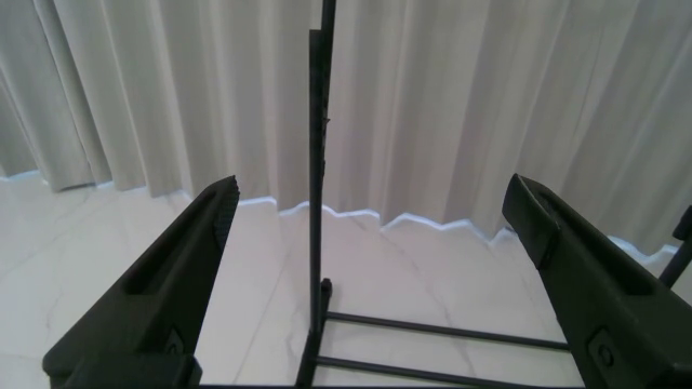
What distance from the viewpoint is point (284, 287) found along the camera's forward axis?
3.515ft

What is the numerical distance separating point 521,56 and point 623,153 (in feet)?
1.638

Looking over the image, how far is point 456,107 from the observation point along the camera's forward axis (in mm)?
1183

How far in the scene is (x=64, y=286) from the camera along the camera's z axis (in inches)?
39.65

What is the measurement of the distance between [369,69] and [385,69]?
2.11 inches

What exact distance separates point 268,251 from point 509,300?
0.795 meters

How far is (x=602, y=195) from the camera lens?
1.261 m

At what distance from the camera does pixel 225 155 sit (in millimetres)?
1412

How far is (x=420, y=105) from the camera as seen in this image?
121.4 cm

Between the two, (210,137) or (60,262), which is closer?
(60,262)

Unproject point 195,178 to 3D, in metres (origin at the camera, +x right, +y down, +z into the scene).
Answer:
(-0.602, -0.070, 1.422)

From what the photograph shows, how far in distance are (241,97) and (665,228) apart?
1609 mm

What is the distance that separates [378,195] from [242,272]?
0.584 metres

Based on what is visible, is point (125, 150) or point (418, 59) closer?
point (418, 59)

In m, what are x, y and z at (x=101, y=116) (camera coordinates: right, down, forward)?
(-0.927, -0.306, 1.330)

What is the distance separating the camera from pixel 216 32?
1.168 m

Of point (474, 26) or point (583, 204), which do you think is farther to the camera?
point (583, 204)

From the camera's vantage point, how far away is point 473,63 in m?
1.107

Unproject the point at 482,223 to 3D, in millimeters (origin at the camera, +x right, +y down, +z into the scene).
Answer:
(542, 106, 1370)

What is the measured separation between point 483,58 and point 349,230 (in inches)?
29.40

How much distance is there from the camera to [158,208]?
1387 mm
